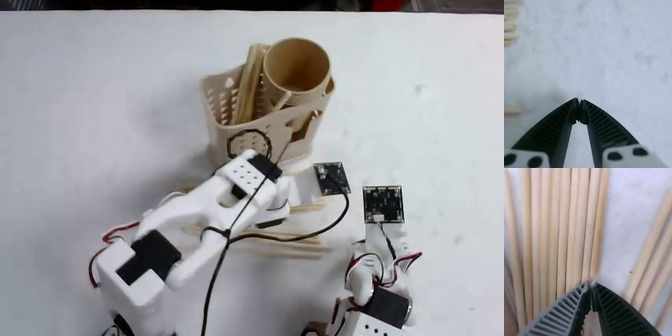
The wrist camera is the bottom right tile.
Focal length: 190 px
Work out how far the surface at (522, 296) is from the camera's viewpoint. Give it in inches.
5.2 in
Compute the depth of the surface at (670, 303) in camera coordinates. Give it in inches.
5.0 in
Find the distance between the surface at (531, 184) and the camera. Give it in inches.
4.3 in
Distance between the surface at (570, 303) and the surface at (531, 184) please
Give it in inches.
2.8 in
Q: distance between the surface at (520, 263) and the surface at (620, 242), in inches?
2.7 in
